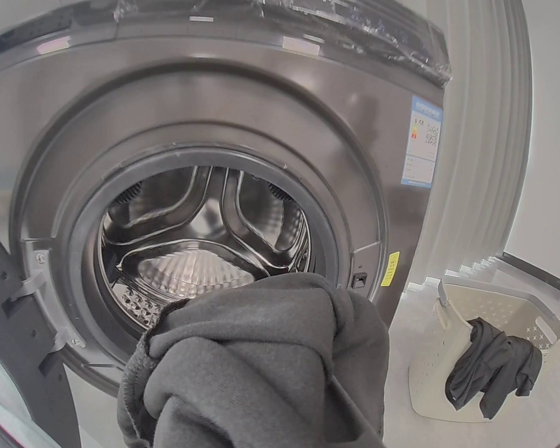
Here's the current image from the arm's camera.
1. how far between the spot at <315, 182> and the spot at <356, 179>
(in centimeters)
approx. 4.8 centimeters
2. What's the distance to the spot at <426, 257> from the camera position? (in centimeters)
approx. 106.3 centimeters
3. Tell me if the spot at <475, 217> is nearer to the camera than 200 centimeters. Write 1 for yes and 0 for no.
1
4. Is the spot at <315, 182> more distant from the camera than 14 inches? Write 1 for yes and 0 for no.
0
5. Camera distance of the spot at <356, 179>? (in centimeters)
approx. 23.8 centimeters
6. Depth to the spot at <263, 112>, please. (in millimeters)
approx. 192 millimeters
